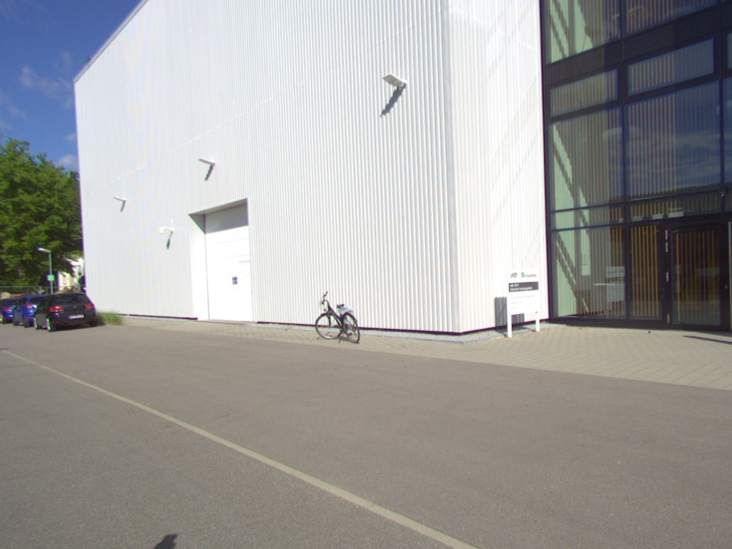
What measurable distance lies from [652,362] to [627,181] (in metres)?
6.08

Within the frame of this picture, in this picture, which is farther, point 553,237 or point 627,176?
point 553,237

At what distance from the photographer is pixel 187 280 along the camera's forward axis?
2287 cm

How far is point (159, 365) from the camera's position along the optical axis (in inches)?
432

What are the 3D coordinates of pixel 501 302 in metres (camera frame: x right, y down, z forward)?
(3.31, 0.66, 12.66)

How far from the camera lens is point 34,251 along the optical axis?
4628cm

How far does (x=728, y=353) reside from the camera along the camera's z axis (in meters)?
8.33

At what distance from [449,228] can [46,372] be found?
356 inches

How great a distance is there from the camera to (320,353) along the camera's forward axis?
11.1 metres

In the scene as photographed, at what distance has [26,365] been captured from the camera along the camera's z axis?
12787 millimetres

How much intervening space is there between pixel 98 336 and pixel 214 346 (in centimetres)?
824

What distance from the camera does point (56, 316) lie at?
2157 cm

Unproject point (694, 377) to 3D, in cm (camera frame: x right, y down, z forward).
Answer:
(431, 131, 664)

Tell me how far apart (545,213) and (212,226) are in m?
14.0

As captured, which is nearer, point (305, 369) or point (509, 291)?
point (305, 369)

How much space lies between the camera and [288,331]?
16.0 m

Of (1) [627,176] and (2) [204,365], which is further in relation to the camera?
(1) [627,176]

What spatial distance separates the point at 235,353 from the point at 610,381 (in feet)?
26.5

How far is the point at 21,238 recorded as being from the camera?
163ft

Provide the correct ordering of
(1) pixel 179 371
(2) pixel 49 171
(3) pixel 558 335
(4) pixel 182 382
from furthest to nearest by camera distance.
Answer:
(2) pixel 49 171
(3) pixel 558 335
(1) pixel 179 371
(4) pixel 182 382

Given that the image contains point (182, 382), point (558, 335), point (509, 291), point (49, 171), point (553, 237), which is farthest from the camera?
point (49, 171)

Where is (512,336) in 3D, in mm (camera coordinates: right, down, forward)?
(3275, 1343, 11556)

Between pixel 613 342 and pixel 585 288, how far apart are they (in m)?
5.52
